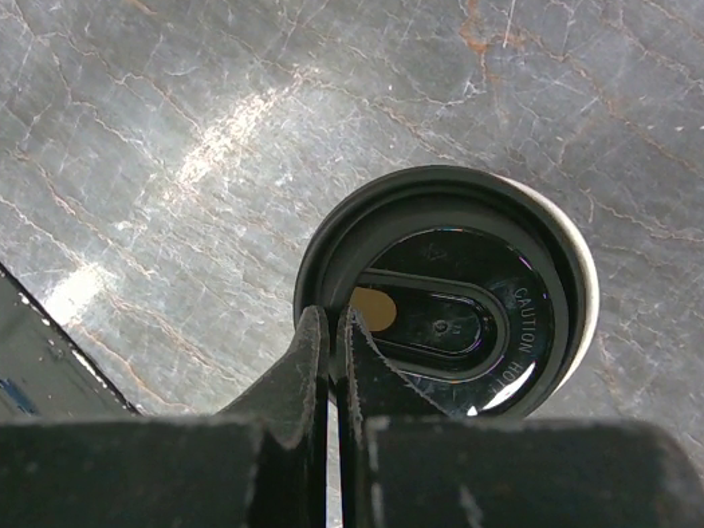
Prompt: The paper cup at pixel [585, 287] from the black lid at pixel [445, 290], distance? In centimeters, please. A rough figure will do. Write numbers in words.
Response: Five centimetres

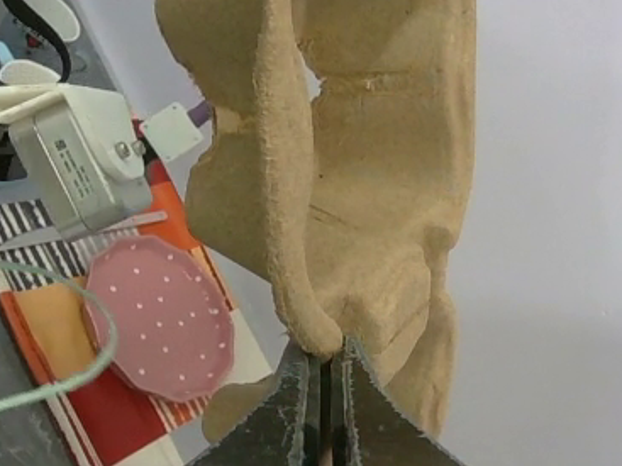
Prompt: Point [358, 316] from the pink dotted plate at pixel [158, 319], distance? In centimeters, please. A rough figure will do. Write numbers in words.
Response: Sixty-one centimetres

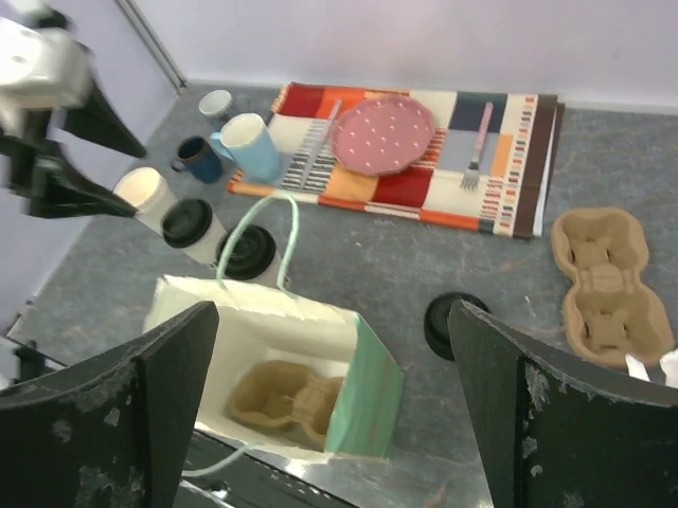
Prompt: The brown cup carrier at pixel [287, 402] from the bag at pixel [367, 387], distance? In centimeters, please. A rough figure will do. Write numbers in words.
Response: Twenty-five centimetres

